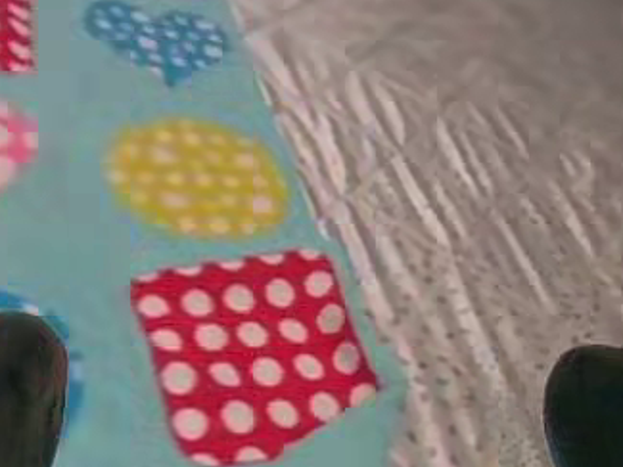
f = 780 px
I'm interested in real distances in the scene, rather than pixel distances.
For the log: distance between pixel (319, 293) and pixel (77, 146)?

That's roughly 20.1 centimeters.

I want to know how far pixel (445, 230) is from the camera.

61.8 centimeters, roughly.

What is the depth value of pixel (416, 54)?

Somewhere near 83.2 centimeters.

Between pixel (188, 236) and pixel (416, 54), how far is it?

approx 41.3 centimeters

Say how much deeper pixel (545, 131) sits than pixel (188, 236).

by 28.2 centimeters

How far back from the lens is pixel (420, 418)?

I'd say 46.6 centimeters.

